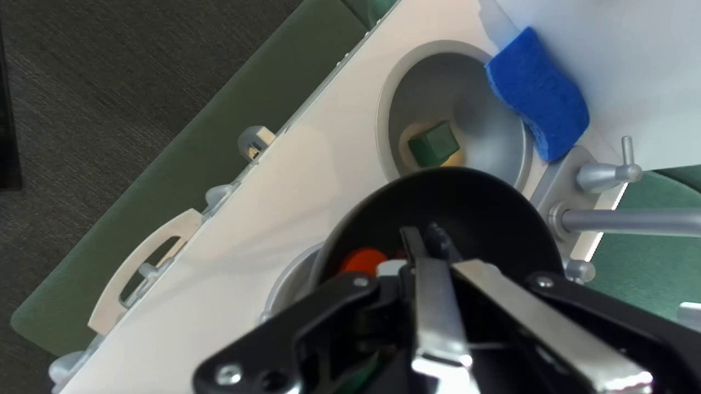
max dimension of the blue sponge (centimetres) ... 11.0
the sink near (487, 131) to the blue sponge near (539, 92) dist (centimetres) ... 5.7
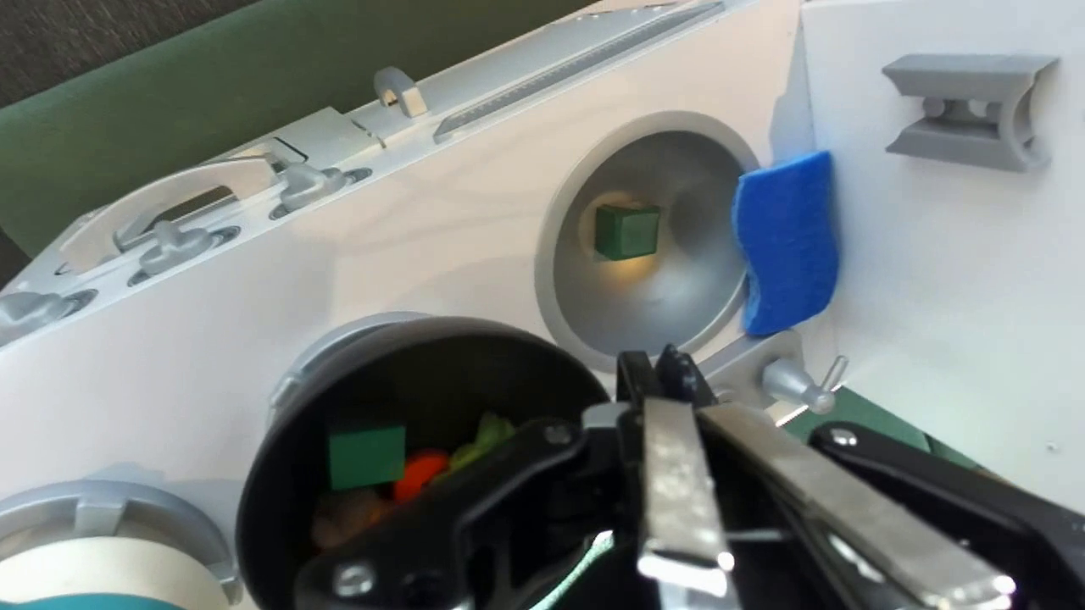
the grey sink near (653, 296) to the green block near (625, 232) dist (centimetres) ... 5.4
